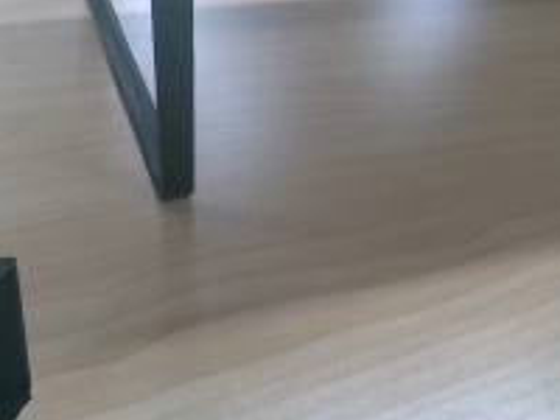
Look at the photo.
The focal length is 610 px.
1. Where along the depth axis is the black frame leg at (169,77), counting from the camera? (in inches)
7.5 inches
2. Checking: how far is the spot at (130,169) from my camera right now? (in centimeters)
24.2 centimeters
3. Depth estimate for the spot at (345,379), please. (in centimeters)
17.9 centimeters
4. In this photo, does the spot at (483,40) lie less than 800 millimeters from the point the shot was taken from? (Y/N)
Y
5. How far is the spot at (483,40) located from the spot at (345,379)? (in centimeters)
24.9 centimeters
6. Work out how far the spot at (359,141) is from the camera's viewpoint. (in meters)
0.271 meters
